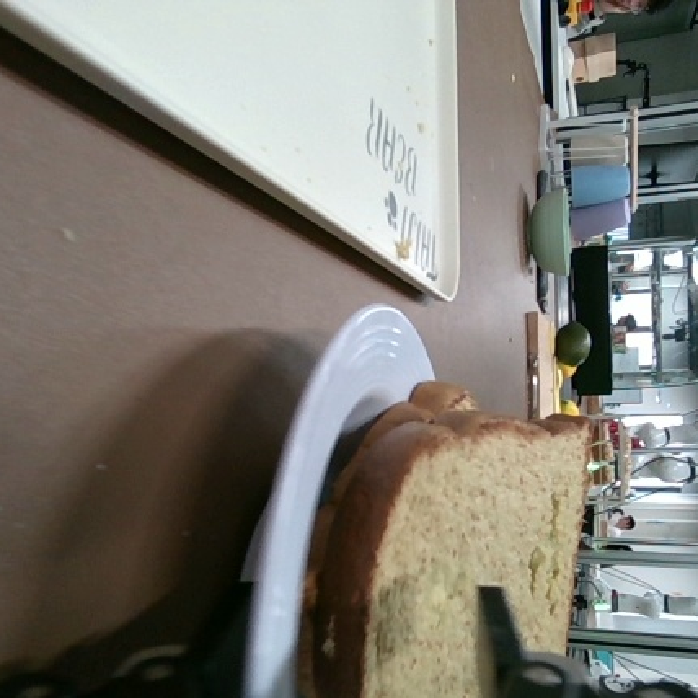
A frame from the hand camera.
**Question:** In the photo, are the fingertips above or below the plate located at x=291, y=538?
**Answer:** below

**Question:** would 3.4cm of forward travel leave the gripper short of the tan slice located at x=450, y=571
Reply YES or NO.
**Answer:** NO

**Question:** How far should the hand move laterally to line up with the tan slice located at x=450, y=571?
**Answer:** 2.3cm to the right

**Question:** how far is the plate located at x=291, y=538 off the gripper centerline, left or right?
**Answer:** 1.4cm to the left

